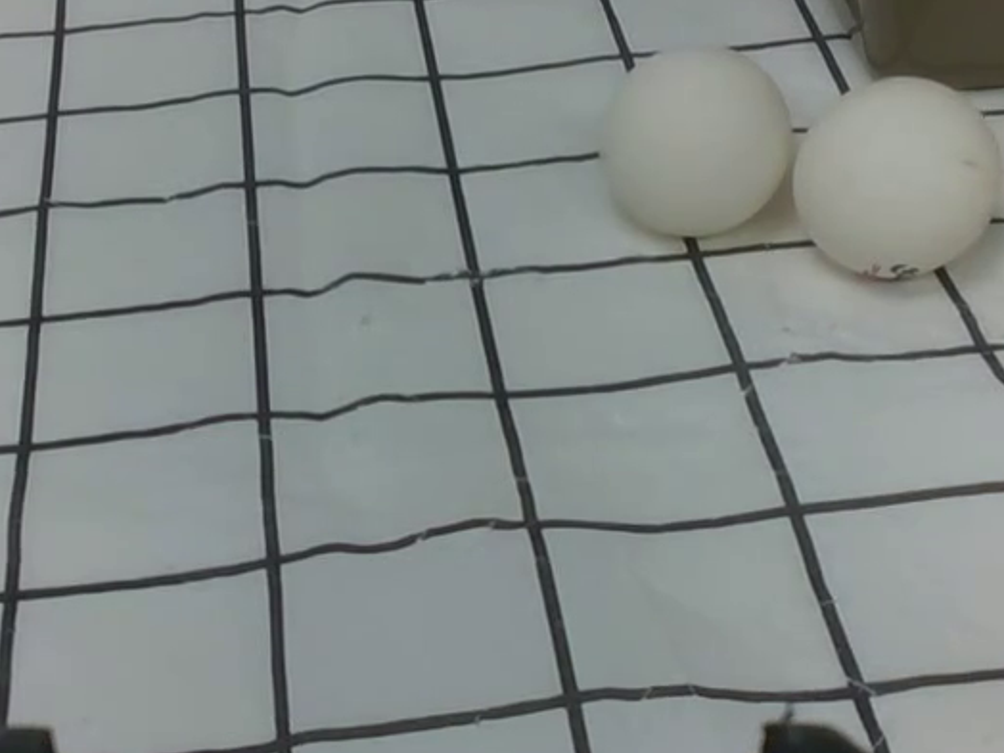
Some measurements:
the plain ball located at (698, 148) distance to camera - 14 inches
